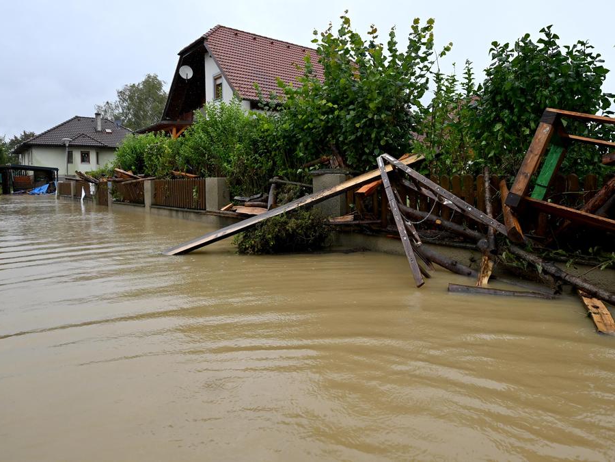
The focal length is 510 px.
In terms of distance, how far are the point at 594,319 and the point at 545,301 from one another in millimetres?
644

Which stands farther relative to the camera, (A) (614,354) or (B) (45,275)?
(B) (45,275)

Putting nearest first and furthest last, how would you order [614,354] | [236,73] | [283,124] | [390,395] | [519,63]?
[390,395] → [614,354] → [519,63] → [283,124] → [236,73]

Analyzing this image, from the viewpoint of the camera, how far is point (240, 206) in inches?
364

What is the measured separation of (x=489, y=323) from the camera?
10.8ft

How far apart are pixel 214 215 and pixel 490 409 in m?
9.37

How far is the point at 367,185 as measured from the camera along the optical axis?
6201 mm

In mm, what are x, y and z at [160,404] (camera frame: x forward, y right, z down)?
(2227, -628, 747)

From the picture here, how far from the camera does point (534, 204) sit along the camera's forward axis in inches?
158

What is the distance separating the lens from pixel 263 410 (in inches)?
84.5

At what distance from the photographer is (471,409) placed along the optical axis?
209cm

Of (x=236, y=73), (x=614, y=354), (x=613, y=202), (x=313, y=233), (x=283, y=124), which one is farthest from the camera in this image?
(x=236, y=73)

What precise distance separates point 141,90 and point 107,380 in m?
65.5

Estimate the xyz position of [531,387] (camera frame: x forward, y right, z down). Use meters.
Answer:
(2.28, 1.03, 0.72)

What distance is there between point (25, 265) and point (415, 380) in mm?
5214

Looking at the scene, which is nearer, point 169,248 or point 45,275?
point 45,275

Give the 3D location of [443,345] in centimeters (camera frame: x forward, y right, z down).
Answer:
(287, 78, 66)

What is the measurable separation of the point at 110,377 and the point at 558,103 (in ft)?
15.1

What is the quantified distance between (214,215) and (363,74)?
4.69 metres

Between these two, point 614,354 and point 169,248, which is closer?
point 614,354

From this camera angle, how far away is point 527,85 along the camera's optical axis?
502 cm

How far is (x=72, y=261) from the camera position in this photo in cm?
627

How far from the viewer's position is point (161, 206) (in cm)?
1497
